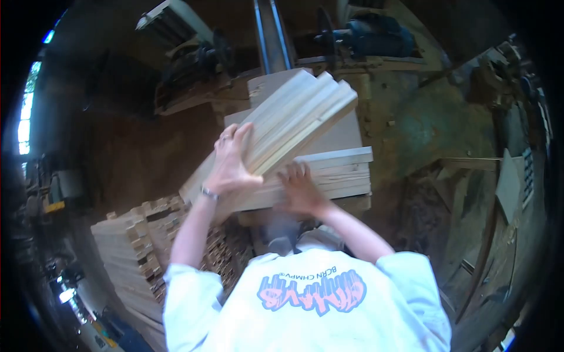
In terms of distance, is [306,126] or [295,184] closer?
[306,126]

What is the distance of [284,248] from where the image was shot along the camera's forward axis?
1.783 ft

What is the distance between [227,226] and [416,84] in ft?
6.14

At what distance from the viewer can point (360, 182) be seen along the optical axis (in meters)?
0.51

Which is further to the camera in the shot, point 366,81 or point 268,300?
point 366,81

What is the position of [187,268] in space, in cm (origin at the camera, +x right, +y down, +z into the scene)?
(-20.1, 18.0, 31.7)

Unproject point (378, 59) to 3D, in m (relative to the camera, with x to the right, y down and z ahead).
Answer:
(0.522, -0.675, 0.695)

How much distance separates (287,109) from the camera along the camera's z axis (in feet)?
1.19

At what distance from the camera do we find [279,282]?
0.995 feet

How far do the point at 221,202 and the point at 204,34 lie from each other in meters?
0.80

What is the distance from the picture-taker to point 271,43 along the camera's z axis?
683 millimetres

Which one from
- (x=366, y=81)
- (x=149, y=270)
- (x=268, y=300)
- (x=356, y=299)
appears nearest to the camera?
(x=356, y=299)

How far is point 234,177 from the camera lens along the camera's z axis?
358 mm

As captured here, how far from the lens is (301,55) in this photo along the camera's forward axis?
2.758ft

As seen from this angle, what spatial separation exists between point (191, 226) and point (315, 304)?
28.0 cm

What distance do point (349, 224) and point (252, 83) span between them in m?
0.57

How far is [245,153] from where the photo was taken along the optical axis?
388 millimetres

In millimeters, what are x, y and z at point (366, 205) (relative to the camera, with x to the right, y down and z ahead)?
(281, 69, 553)

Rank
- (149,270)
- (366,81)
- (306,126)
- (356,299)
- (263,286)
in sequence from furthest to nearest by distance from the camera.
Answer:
(366,81) → (149,270) → (306,126) → (263,286) → (356,299)

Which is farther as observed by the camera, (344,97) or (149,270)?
(149,270)

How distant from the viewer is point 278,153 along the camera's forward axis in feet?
1.20

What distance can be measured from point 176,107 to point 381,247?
1363 mm

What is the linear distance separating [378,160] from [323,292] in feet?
4.07
